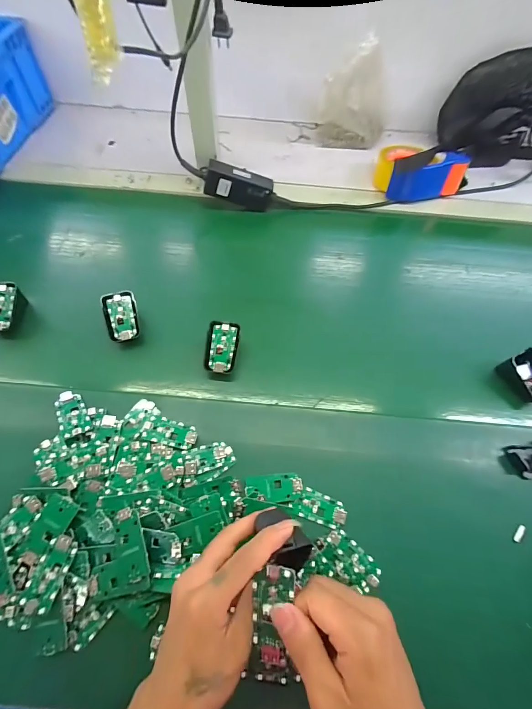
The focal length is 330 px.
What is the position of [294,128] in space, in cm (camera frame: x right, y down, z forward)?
(6.6, -51.8, 75.1)

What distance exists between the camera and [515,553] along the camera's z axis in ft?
1.18

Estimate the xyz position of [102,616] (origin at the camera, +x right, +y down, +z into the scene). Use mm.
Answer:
(-160, 257, 322)

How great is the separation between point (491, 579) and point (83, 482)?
0.45m

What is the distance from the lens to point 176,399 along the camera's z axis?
41.7 cm

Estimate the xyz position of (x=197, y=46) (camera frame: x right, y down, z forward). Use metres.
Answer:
(-0.093, -0.420, 0.446)

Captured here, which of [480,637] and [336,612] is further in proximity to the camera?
[480,637]

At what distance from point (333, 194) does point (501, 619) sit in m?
0.65

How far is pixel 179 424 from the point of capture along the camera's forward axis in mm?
404

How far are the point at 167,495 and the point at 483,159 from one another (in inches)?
33.72

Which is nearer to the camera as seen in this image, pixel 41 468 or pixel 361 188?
pixel 41 468

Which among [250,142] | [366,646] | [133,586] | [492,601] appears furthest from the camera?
[250,142]

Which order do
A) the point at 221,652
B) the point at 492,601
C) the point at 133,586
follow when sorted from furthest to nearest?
1. the point at 492,601
2. the point at 133,586
3. the point at 221,652

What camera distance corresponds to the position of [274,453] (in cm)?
38.9

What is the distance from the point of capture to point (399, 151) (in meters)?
0.64

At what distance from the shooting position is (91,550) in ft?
1.07

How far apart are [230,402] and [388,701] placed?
0.30 meters

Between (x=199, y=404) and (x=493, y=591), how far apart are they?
0.38 metres

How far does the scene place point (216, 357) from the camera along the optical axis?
1.437 feet

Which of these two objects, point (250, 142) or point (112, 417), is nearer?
point (112, 417)

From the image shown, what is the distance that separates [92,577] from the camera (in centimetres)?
32.1

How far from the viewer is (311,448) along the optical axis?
1.294 feet

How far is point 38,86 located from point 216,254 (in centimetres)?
51.6
